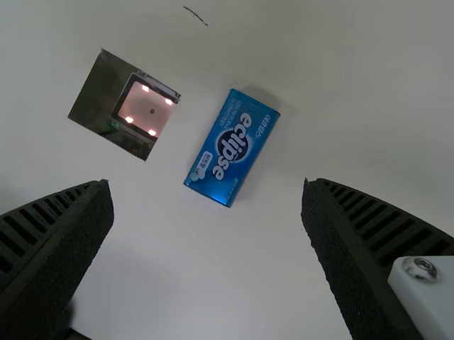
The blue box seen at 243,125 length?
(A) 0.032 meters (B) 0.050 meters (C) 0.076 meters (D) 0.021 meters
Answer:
C
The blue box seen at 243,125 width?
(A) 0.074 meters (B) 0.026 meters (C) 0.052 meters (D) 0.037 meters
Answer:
D
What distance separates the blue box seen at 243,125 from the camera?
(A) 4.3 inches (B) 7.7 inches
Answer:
B
